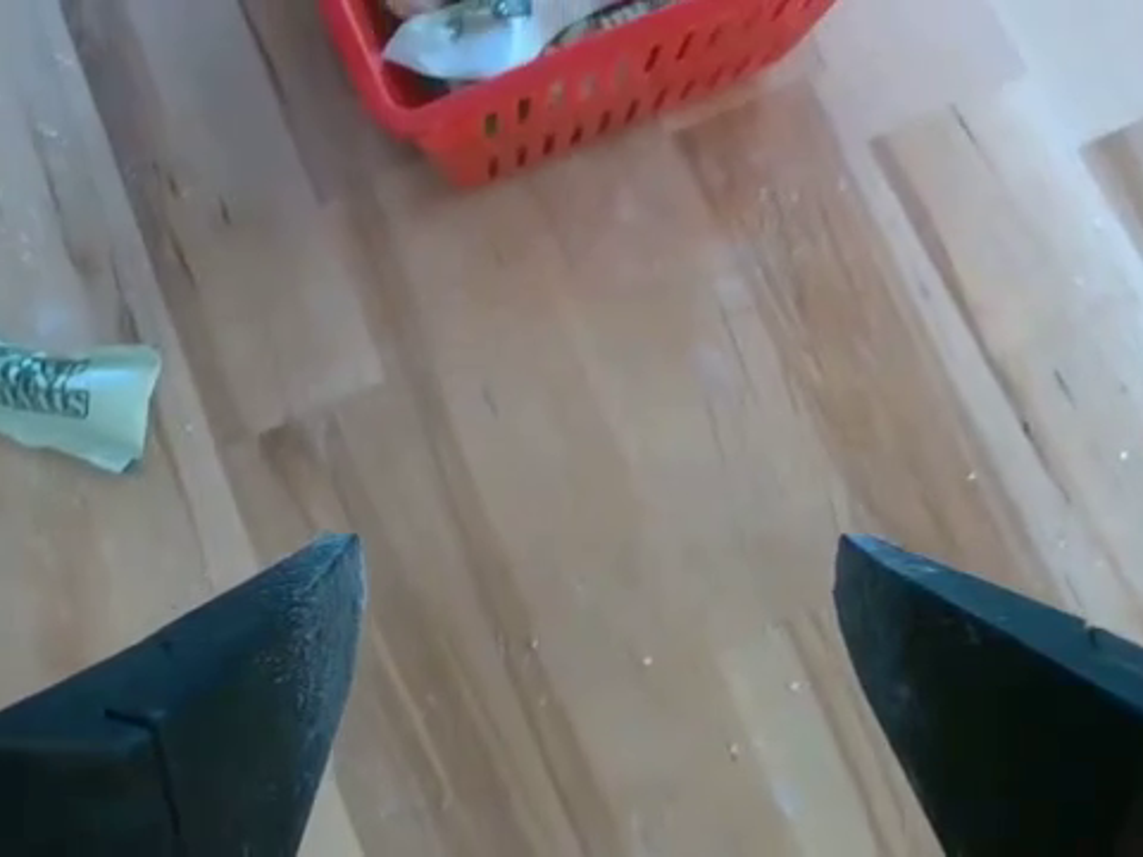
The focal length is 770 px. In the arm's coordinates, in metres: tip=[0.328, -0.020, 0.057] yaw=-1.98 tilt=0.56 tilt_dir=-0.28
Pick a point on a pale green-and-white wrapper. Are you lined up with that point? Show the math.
Pale green-and-white wrapper: pixel (60, 401)
Where the gripper would land: (607, 572)
Error right in the image ≈ -0.126 m
Error up in the image ≈ 0.038 m
Image right, in the arm's axes = (cos(yaw), sin(yaw)) = (cos(-1.98), sin(-1.98)) = (-0.398, -0.917)
Image up, in the arm's axes = (-sin(yaw), cos(yaw)) = (0.917, -0.398)
Move = error right * image right + error up * image up = -0.126 * (-0.398, -0.917) + 0.038 * (0.917, -0.398) = (0.085, 0.100) m
Goal = tip + move = (0.328, -0.020) + (0.085, 0.100) = (0.413, 0.080) m
Distance to move = sqrt(0.085^2 + 0.100^2) = 0.131 m
Lined up (within 0.02 m)? 0.131 >= 0.02, so no
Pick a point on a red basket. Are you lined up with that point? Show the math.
Red basket: pixel (636, 70)
Where the gripper would land: (607, 572)
Error right in the image ≈ 0.009 m
Error up in the image ≈ 0.101 m
Image right, in the arm's axes = (cos(yaw), sin(yaw)) = (cos(-1.98), sin(-1.98)) = (-0.398, -0.917)
Image up, in the arm's axes = (-sin(yaw), cos(yaw)) = (0.917, -0.398)
Move = error right * image right + error up * image up = 0.009 * (-0.398, -0.917) + 0.101 * (0.917, -0.398) = (0.089, -0.048) m
Goal = tip + move = (0.328, -0.020) + (0.089, -0.048) = (0.417, -0.068) m
Distance to move = sqrt(0.089^2 + (-0.048)^2) = 0.101 m
Lined up (within 0.02 m)? 0.101 >= 0.02, so no
